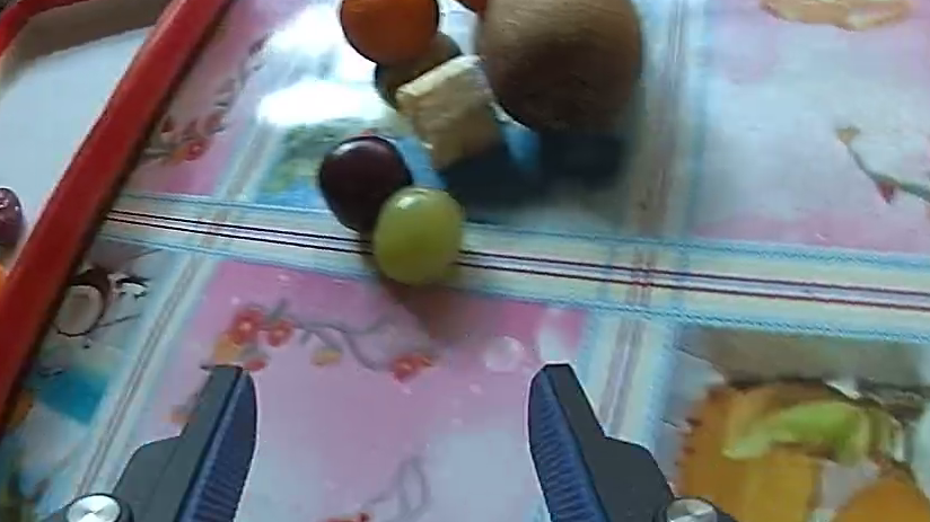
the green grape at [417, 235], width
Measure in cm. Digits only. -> 2.4
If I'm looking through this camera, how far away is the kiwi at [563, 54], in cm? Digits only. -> 17.7
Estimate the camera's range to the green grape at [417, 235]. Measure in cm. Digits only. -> 17.9
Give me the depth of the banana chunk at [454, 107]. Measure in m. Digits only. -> 0.196
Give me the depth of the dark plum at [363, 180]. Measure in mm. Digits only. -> 194
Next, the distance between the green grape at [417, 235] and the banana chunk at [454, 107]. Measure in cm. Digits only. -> 4.1
